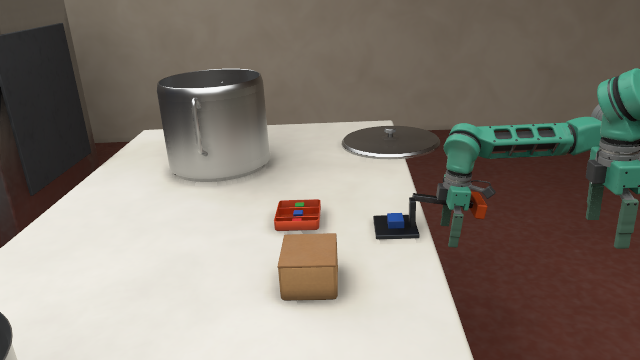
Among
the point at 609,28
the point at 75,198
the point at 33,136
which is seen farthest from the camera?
the point at 609,28

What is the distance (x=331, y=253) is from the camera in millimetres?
1115

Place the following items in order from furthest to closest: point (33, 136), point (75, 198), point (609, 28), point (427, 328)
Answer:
point (609, 28) > point (33, 136) > point (75, 198) > point (427, 328)

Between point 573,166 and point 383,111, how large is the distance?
177.4 cm

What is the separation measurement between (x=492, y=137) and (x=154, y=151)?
137.3 centimetres

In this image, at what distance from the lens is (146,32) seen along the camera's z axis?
490.8 centimetres

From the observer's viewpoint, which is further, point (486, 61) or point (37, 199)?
point (486, 61)

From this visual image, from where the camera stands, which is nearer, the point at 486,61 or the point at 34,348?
the point at 34,348

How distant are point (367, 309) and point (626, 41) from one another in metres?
4.82

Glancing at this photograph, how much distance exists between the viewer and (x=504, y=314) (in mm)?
2418

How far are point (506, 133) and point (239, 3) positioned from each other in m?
3.98

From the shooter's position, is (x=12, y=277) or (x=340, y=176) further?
(x=340, y=176)

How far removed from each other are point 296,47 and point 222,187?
134.77 inches

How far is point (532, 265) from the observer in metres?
2.79

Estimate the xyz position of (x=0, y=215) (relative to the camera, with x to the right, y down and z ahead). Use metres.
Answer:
(-1.878, 0.209, 3.121)

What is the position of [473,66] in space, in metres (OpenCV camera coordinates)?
(1.421, -1.051, 4.916)

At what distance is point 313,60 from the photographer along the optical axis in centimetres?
494.8

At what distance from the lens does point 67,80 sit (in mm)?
3707

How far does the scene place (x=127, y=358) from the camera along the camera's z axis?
38.11 inches

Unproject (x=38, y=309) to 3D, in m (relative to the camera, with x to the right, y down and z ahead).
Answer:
(-0.599, 0.275, 1.129)

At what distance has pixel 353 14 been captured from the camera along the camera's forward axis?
188.32 inches

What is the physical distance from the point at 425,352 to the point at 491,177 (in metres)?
3.22

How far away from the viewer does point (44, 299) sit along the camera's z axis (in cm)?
116.3
